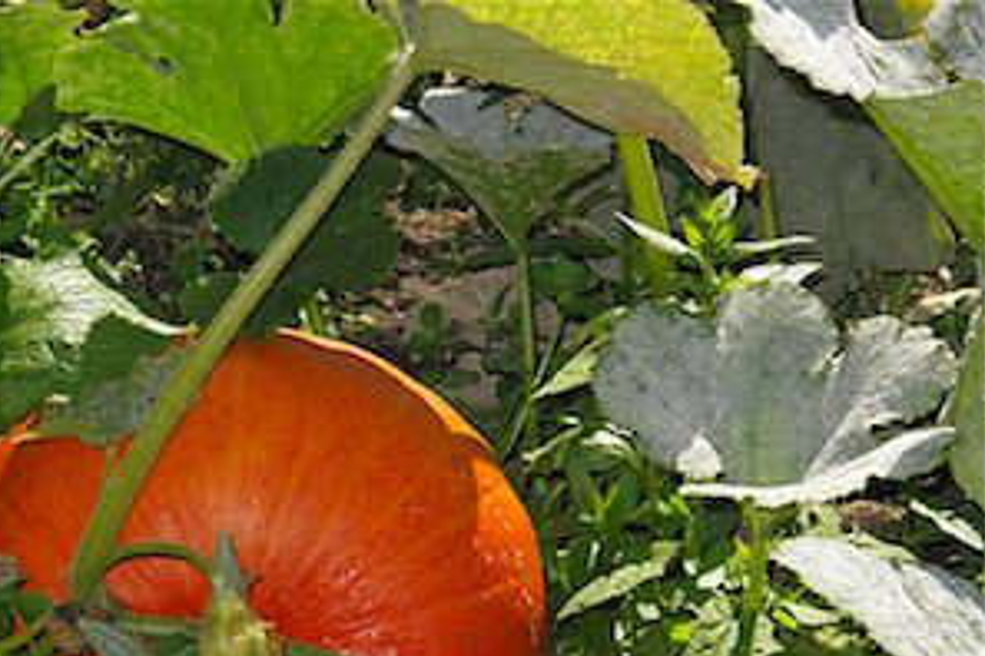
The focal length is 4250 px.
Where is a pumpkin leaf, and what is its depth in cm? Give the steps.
Pixel: (777, 395)
Endpoints: (595, 379), (950, 432)
Apparent span = √((950 − 595)² + (432 − 379)²) = 359 px
True span ≈ 15.8 cm
Distance = focal length × true span / apparent span = 4250 × 15.8 / 359 = 187.0 cm
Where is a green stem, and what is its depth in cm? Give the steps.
Pixel: (223, 339)
Endpoints: (71, 584), (409, 48)
Apparent span = √((409 − 71)² + (584 − 48)²) = 634 px
True span ≈ 29.0 cm
Distance = focal length × true span / apparent span = 4250 × 29.0 / 634 = 194.4 cm
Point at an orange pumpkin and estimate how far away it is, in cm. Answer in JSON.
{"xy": [310, 531], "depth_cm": 201.4}
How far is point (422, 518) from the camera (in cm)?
202.2
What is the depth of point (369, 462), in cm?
202.7
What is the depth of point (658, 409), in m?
1.873
